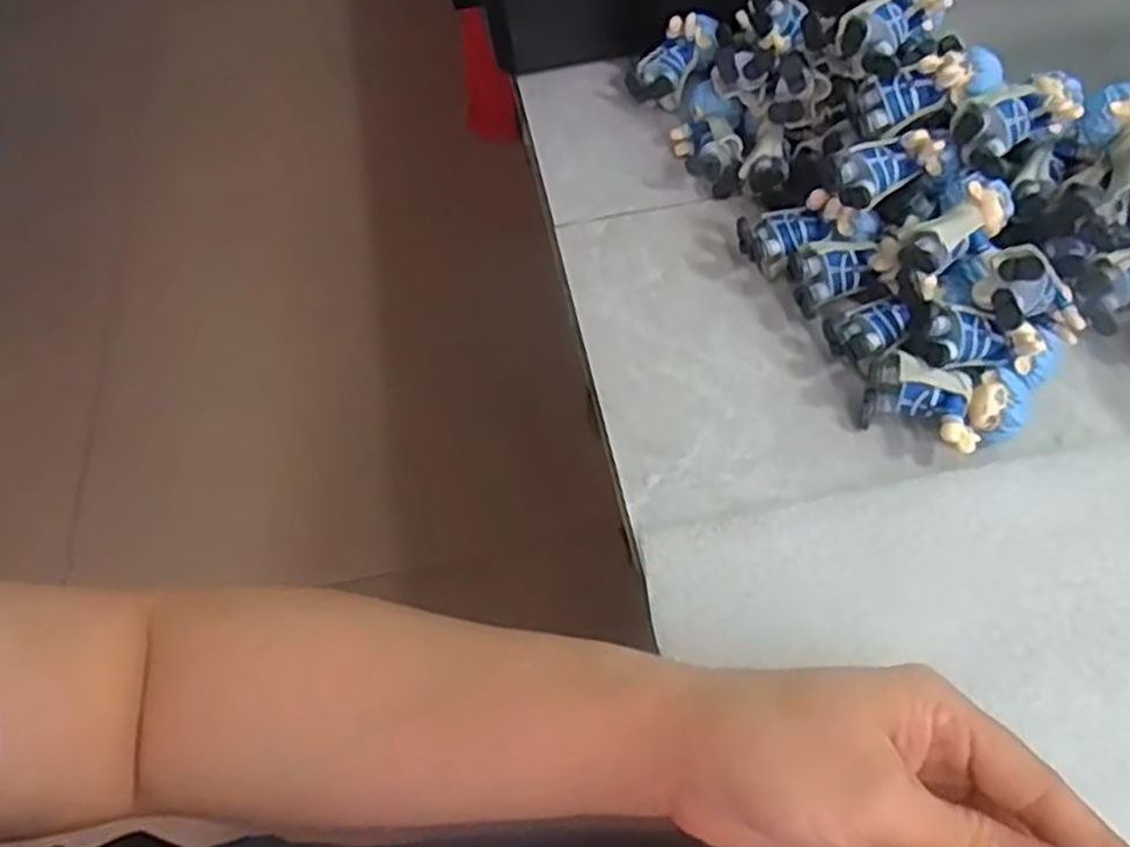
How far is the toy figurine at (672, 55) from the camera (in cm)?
46.1
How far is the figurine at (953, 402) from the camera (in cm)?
34.7
